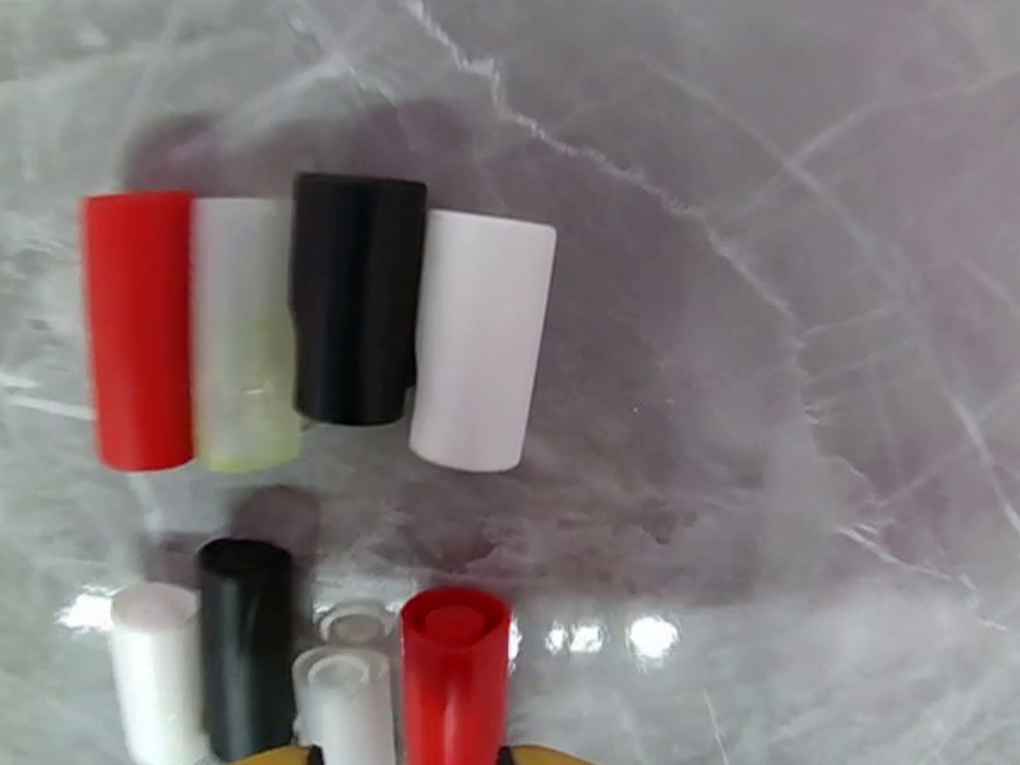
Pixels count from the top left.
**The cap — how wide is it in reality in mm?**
Just about 16 mm.

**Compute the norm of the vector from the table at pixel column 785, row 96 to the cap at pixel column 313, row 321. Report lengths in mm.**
About 73 mm, straight-line.

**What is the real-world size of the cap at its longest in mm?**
Approximately 31 mm.

